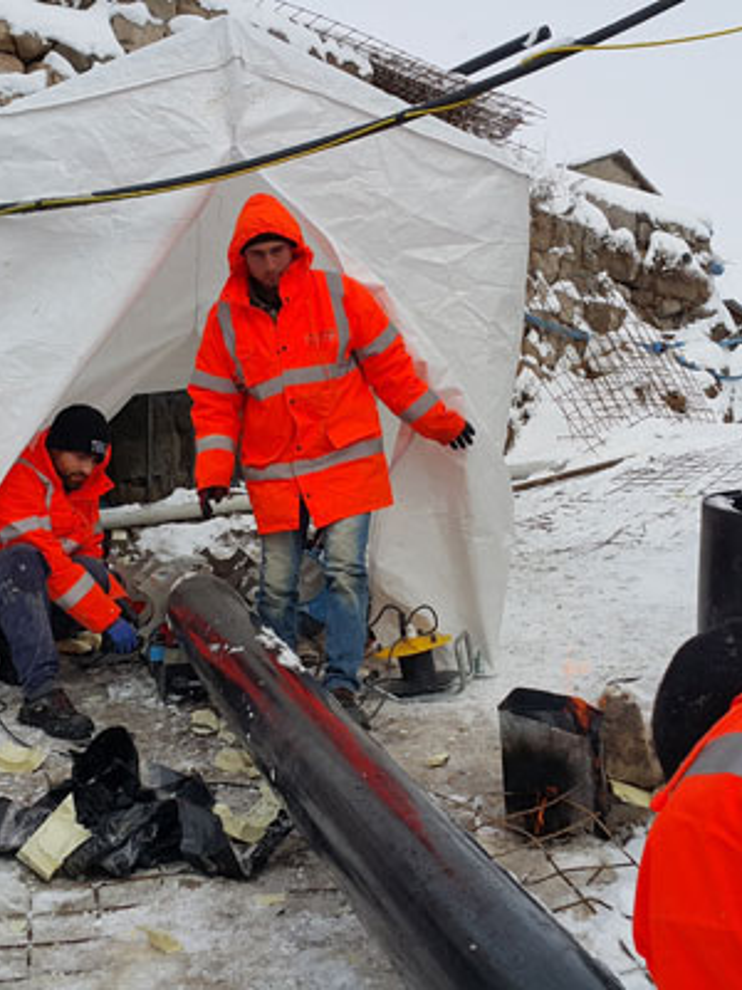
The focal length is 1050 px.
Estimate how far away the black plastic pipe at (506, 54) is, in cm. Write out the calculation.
Opposite edges: (455, 74), (551, 29)
Actual span: about 32.2 cm
Span in the image = sqrt((551 - 455)^2 + (74 - 29)^2) = 106 px
Distance = focal length * actual span / span in the image = 1050 * 32.2 / 106 = 319.0 cm
